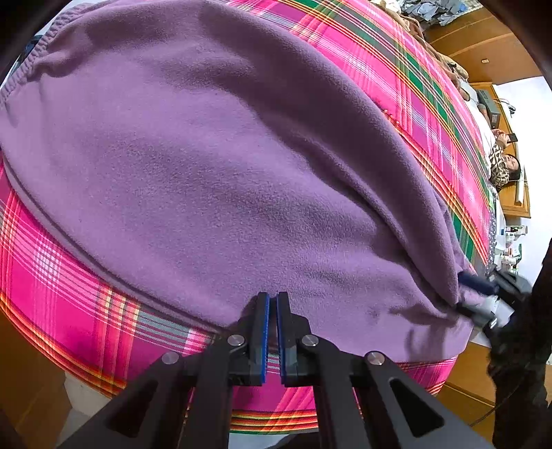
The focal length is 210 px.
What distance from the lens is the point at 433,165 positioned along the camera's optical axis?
0.677 feet

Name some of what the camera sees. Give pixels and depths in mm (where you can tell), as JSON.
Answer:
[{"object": "person", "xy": [503, 162]}, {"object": "pink plaid bedspread", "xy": [396, 69]}, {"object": "purple fleece garment", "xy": [214, 165], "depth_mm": 104}]

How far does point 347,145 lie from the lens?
12.7 centimetres

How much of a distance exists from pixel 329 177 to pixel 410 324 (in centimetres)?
16.1

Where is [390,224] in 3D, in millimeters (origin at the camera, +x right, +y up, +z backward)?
(87, 14, -144)

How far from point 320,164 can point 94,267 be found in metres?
0.154

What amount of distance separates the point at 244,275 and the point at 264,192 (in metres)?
0.048

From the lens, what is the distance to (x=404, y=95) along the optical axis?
193 millimetres

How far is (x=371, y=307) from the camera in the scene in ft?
0.491

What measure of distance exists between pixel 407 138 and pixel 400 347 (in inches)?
8.77

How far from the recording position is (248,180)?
0.360 feet

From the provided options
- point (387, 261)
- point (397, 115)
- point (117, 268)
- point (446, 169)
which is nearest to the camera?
point (117, 268)

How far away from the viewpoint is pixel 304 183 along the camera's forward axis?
122 millimetres

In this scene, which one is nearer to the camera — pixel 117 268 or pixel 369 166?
pixel 117 268

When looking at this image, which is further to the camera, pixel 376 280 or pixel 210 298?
pixel 376 280

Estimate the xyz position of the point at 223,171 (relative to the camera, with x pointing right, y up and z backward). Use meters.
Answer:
(-0.027, 0.038, -0.106)

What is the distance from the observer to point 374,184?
0.447ft

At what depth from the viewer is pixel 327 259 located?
132 millimetres
